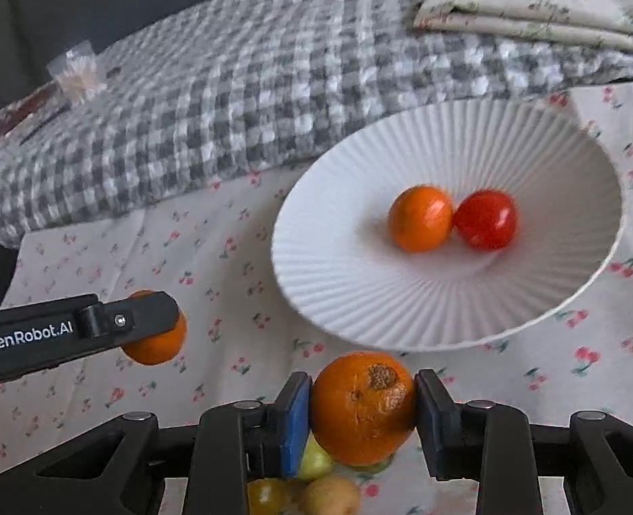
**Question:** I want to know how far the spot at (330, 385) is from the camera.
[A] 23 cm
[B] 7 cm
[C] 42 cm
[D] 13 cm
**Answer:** D

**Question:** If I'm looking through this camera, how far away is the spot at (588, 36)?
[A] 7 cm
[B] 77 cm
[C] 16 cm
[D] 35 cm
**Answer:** D

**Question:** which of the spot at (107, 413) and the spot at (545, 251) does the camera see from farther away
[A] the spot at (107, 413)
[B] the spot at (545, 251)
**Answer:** A

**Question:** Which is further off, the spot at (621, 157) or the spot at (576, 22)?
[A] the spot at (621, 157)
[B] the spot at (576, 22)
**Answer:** B

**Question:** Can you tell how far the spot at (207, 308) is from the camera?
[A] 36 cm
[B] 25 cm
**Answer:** A

